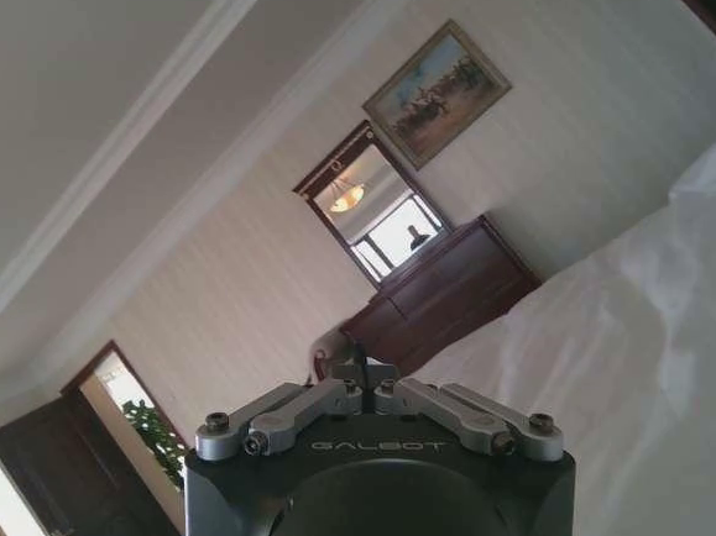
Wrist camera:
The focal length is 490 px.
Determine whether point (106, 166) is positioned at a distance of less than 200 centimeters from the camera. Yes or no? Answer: No
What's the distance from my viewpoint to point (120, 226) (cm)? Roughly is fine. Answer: About 353 centimeters
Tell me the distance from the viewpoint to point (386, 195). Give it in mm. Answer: About 3422 millimeters
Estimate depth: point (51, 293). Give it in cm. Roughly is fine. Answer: About 364 centimeters
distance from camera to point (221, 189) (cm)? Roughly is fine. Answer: About 382 centimeters
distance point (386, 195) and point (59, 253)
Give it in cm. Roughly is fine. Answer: About 230 centimeters
